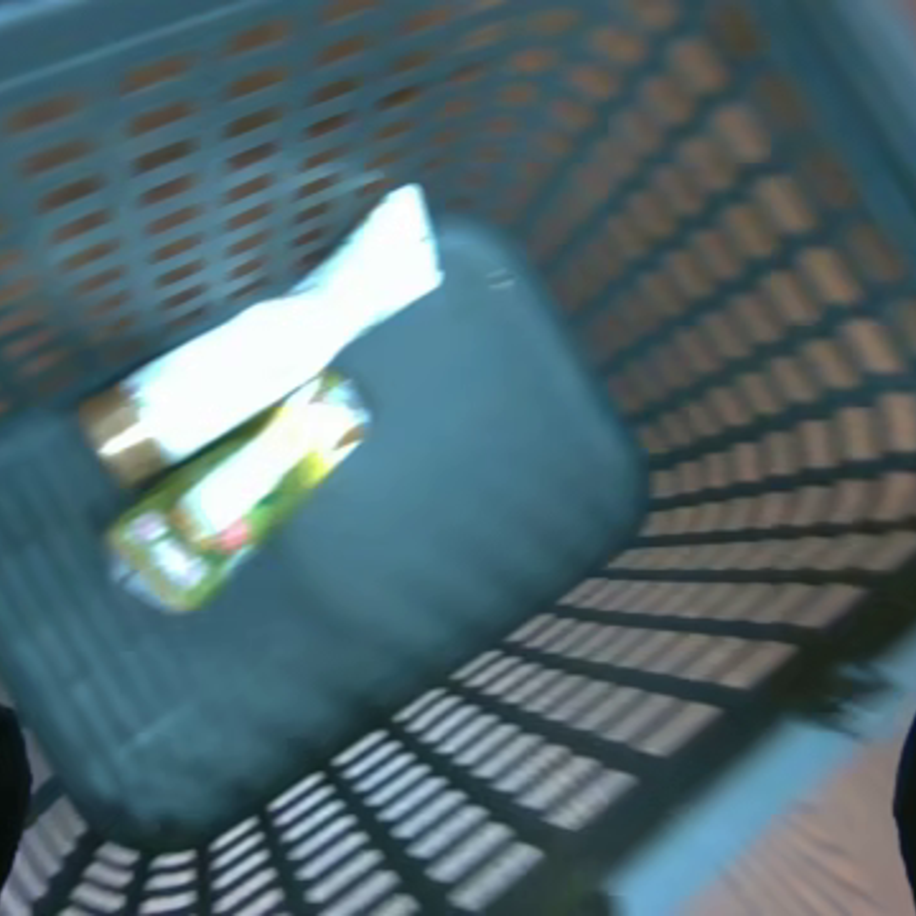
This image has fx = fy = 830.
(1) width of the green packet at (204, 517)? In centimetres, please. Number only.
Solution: 5.1
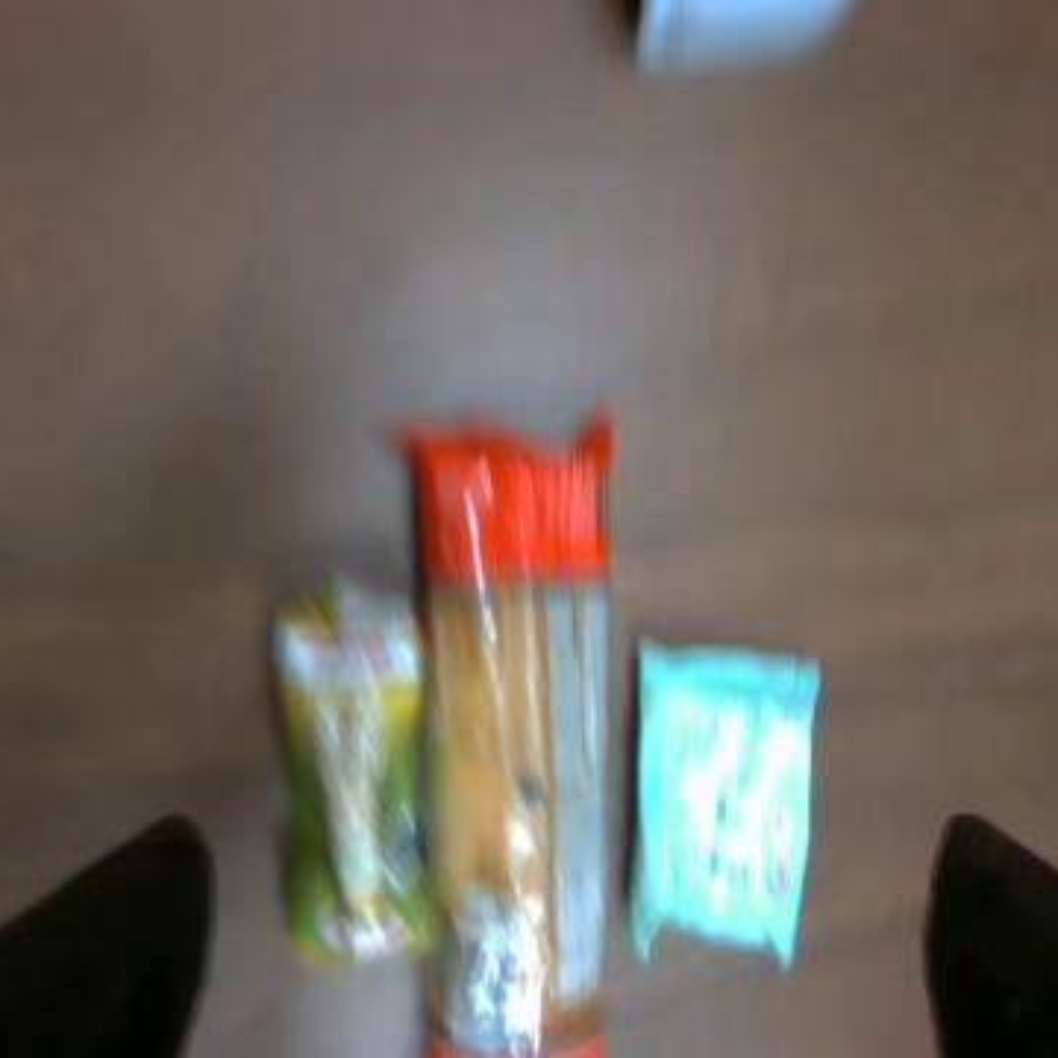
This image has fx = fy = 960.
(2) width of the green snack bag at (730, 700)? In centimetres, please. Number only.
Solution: 7.1
